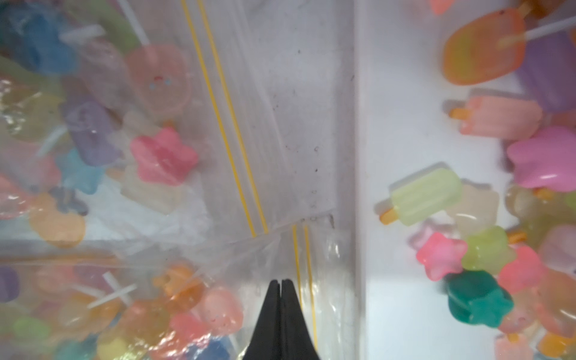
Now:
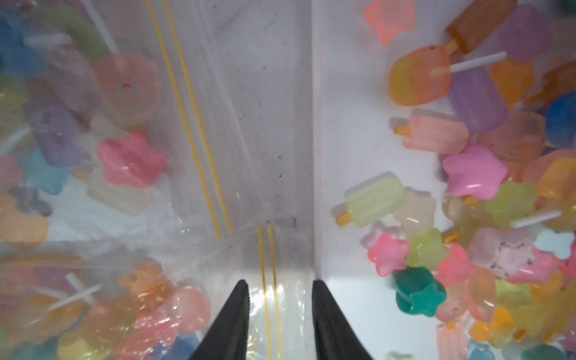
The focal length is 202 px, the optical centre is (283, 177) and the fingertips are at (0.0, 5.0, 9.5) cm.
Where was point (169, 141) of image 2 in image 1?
[200, 135]
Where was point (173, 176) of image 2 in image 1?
[205, 172]
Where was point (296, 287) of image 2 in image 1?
[331, 290]
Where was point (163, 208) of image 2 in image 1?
[195, 206]
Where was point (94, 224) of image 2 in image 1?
[128, 223]
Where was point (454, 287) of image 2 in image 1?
[521, 294]
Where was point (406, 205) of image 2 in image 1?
[461, 199]
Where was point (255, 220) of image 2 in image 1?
[290, 218]
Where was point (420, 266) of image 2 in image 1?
[479, 269]
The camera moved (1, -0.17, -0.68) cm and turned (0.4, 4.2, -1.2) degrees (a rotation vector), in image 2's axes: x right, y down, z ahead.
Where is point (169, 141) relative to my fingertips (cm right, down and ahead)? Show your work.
Match in image 1: (200, 135)
Lens distortion: small
Corrected for the turn = (200, 135) rotated by (-0.4, -4.2, 1.2) degrees = (183, 133)
Shift in x = 183 - 169 = 14 px
Pixels from centre = 183 - 283 = -100 px
Depth = (focal length * move right - pixels from centre * move ahead) / shift = (202 * 1 - (-100) * (-0.68)) / 14 = (202 - 68) / 14 = 134 / 14 = 9.6 cm
Right of the camera = (x - centre x) * depth / focal length = (169 - 283) * 9.6 / 202 = -5.4 cm
Down from the camera = (y - centre y) * depth / focal length = (141 - 177) * 9.6 / 202 = -1.7 cm
Offset = (right, down, depth) - fingertips = (-5.4, -1.7, 9.6) - (0.0, 5.0, 9.5) = (-5.4, -6.7, 0.1) cm
Would closing now pinch that exact spot? no
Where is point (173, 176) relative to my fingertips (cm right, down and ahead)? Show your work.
Match in image 1: (205, 172)
Lens distortion: small
Corrected for the turn = (205, 172) rotated by (-0.4, -4.2, 1.2) degrees = (188, 171)
Shift in x = 188 - 173 = 15 px
Pixels from centre = 188 - 283 = -95 px
Depth = (focal length * move right - pixels from centre * move ahead) / shift = (202 * 1 - (-95) * (-0.68)) / 15 = (202 - 64.6) / 15 = 137.4 / 15 = 9.2 cm
Right of the camera = (x - centre x) * depth / focal length = (173 - 283) * 9.2 / 202 = -5.0 cm
Down from the camera = (y - centre y) * depth / focal length = (176 - 177) * 9.2 / 202 = 0.0 cm
Offset = (right, down, depth) - fingertips = (-5.0, 0.0, 9.2) - (0.0, 5.0, 9.5) = (-5.0, -5.0, -0.3) cm
Would closing now pinch that exact spot? no
